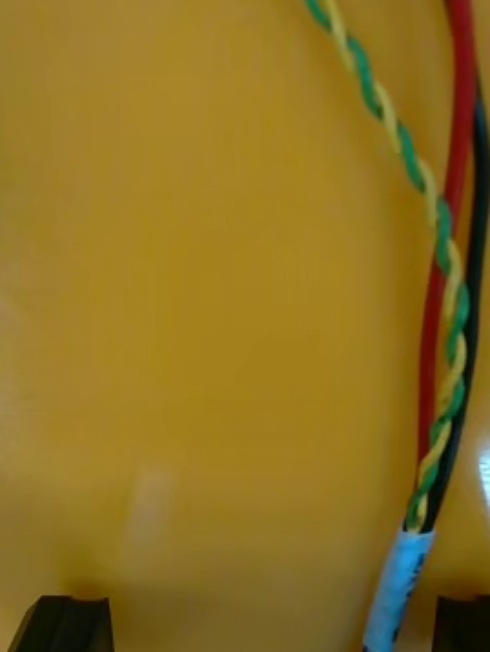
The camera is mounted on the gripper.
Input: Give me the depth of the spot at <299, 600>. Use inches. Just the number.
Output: 4.1
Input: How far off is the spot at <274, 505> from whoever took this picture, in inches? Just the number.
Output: 3.8
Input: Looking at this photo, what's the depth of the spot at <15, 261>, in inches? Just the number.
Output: 3.2
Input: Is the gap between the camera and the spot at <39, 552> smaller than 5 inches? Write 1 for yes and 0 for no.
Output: 1
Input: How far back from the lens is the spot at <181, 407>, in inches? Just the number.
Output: 3.5
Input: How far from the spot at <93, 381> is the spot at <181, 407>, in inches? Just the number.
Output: 0.4
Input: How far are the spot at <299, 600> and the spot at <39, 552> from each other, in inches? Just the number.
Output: 1.5
